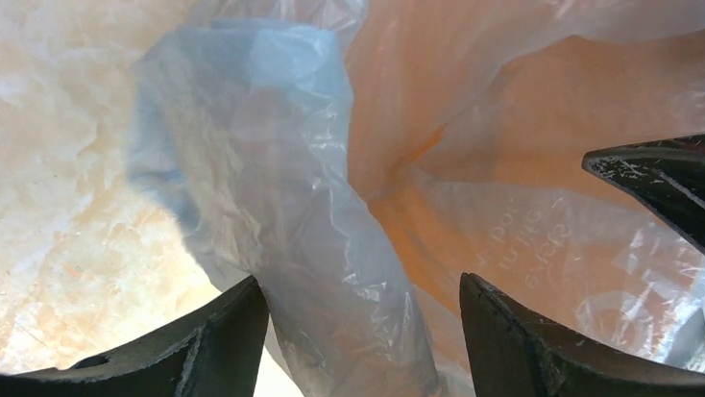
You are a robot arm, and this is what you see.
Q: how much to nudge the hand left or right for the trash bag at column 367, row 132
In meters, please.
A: right 0.002
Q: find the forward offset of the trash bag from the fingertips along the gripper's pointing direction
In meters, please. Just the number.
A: 0.177
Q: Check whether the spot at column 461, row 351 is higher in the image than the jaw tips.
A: no
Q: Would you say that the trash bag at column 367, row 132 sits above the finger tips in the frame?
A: yes
